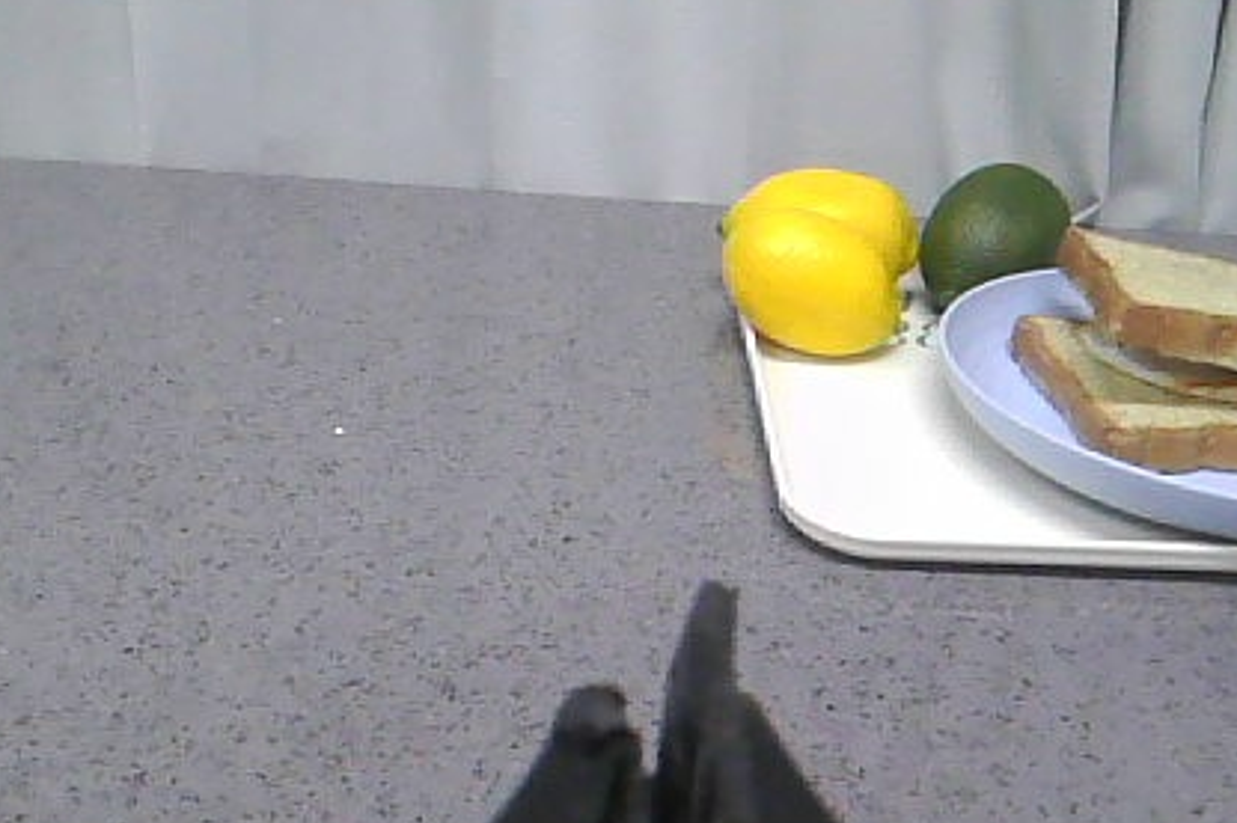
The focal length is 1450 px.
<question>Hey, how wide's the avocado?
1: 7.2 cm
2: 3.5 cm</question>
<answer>1</answer>
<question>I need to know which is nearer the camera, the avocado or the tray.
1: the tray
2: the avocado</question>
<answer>1</answer>
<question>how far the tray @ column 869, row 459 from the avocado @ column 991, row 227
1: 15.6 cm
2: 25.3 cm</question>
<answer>1</answer>
